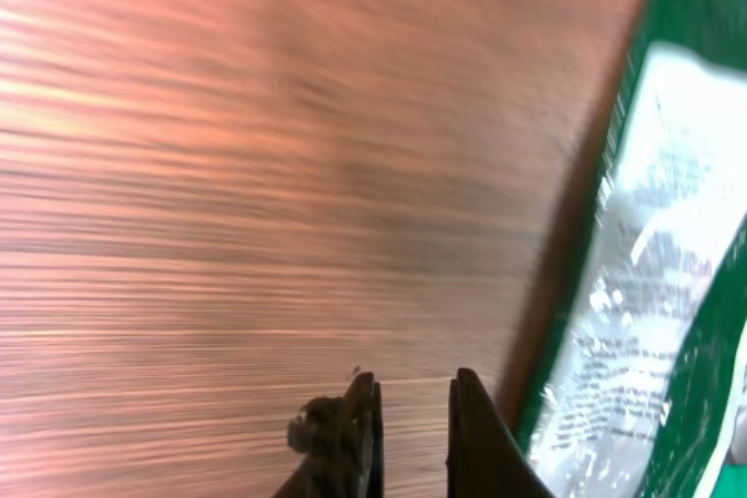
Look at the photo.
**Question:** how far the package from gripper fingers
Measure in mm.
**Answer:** 143mm

